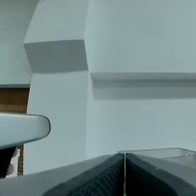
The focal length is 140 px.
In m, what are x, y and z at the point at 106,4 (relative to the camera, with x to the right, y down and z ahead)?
(0.045, -0.778, 1.032)

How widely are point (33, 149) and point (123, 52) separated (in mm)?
823

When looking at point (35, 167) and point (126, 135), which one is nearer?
point (35, 167)

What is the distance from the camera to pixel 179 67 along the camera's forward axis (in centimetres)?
81.5

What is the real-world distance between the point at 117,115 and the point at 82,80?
13.31 inches

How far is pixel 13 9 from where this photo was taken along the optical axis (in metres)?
1.235

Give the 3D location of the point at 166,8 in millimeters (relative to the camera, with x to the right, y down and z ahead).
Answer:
(551, -750, 948)

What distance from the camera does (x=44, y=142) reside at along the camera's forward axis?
80.7 cm

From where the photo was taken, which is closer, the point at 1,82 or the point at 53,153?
the point at 53,153

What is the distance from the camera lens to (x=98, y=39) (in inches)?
37.39

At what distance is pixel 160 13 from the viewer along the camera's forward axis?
944 millimetres

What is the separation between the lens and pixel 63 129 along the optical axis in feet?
2.649

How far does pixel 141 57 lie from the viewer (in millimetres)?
869

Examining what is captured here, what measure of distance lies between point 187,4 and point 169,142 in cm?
120.2

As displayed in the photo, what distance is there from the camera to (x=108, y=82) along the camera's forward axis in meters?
1.022

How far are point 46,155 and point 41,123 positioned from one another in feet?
2.478

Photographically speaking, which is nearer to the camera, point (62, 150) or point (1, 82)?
point (62, 150)

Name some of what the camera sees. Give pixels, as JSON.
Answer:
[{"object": "basket", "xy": [163, 156]}]
